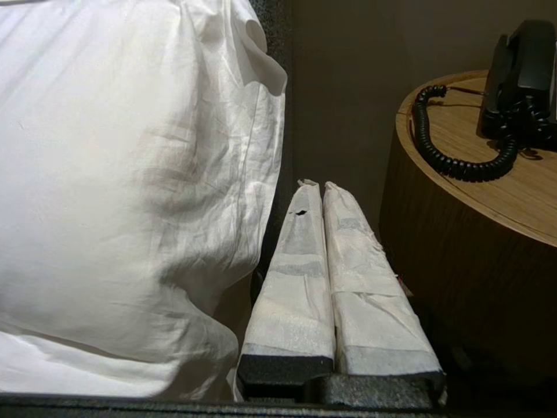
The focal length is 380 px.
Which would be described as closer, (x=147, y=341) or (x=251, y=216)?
(x=147, y=341)

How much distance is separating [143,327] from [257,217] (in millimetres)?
163

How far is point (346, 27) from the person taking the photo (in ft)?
2.071

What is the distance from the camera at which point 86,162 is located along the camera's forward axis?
276mm

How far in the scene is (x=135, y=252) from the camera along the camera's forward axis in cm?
25.4

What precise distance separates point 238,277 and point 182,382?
0.115 meters

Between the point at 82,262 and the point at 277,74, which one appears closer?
the point at 82,262

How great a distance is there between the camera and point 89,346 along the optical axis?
0.248 metres

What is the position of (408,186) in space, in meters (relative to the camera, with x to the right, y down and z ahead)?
(0.138, -0.024, 0.398)

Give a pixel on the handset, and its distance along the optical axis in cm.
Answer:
[517,69], 39.9 cm

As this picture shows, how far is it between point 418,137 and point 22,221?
1.184 feet

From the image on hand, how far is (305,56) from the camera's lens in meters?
0.670

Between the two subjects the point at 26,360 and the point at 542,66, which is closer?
the point at 26,360

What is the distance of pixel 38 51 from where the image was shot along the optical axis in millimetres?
339

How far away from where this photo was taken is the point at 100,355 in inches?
9.77

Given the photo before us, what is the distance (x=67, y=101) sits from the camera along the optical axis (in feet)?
1.017

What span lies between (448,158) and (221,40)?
0.827 feet

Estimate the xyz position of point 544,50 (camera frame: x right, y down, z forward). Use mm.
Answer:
(297, -176, 415)
